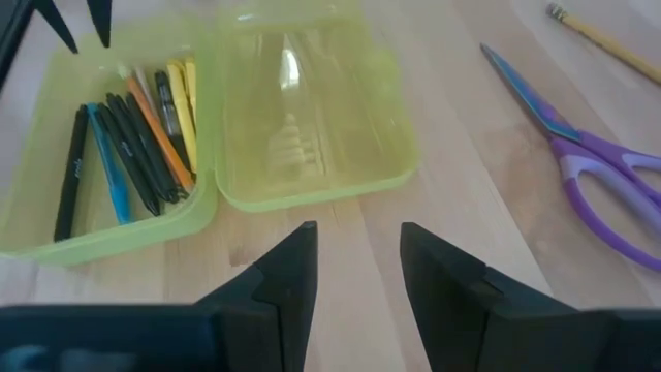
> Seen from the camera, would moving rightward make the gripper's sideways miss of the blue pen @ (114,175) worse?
Yes.
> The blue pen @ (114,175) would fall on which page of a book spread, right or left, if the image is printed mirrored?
Right.
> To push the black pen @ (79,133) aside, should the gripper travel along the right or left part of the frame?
Left.
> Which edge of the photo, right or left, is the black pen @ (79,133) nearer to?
Left.
